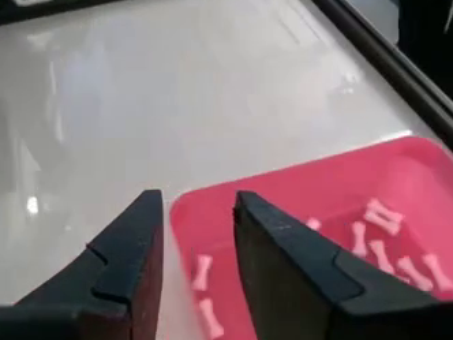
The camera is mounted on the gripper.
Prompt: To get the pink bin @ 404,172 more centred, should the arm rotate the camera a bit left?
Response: No.

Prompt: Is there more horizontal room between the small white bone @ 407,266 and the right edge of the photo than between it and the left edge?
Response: No.

